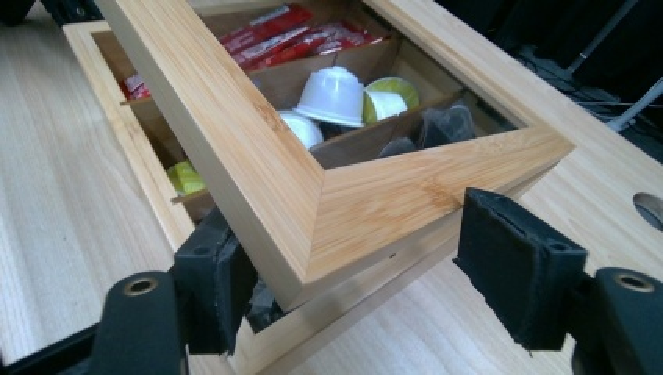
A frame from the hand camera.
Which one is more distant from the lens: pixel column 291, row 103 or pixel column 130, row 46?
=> pixel column 291, row 103
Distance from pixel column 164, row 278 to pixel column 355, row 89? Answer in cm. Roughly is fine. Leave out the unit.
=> 19
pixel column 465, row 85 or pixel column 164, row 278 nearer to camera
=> pixel column 164, row 278
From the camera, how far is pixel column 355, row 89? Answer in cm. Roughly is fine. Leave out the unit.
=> 23
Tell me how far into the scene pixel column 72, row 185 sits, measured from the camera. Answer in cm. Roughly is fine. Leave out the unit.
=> 22
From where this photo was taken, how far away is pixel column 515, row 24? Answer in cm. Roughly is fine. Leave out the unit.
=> 153
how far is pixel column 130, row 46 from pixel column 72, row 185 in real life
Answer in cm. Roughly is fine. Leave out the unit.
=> 17
